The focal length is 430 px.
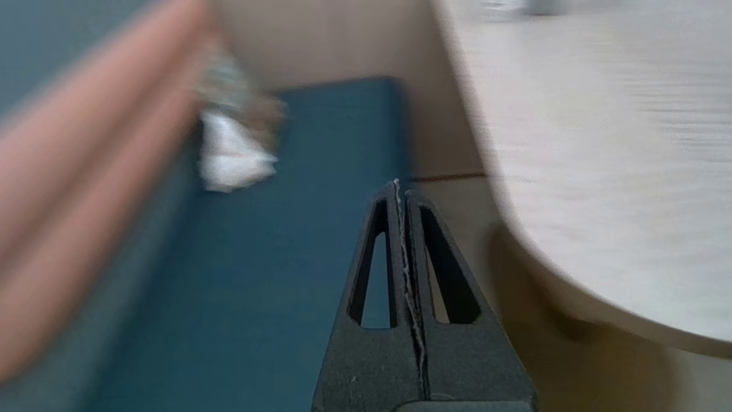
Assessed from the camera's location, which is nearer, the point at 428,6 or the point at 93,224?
the point at 93,224

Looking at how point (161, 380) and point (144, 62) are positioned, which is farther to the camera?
point (144, 62)

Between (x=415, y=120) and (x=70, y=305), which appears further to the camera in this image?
(x=415, y=120)

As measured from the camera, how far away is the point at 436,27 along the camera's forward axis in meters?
1.366

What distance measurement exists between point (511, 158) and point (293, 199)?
604 mm

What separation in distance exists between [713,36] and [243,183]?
0.923 metres

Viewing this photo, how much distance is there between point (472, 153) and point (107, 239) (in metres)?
1.325

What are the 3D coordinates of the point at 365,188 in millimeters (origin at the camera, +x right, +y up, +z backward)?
(1, 39, -952)

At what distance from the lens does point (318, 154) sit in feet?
3.592

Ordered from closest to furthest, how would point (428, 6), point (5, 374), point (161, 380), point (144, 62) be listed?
point (5, 374)
point (161, 380)
point (144, 62)
point (428, 6)

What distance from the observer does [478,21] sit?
2.617 feet

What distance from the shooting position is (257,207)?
3.132ft

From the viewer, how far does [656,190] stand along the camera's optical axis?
384 millimetres

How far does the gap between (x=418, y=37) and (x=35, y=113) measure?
1111 mm

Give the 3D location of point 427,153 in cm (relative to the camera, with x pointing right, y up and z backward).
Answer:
(24.6, 20.7, -168.0)

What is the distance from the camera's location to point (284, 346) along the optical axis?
0.661m

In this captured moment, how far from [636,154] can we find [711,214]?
0.314 feet

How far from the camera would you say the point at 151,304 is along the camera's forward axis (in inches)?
30.34

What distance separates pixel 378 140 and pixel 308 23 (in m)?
0.535

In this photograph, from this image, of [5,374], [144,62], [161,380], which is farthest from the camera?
[144,62]

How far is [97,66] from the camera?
72.4 centimetres

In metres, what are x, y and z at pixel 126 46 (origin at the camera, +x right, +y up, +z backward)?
(-0.460, 0.307, -0.805)

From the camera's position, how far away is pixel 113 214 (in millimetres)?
700
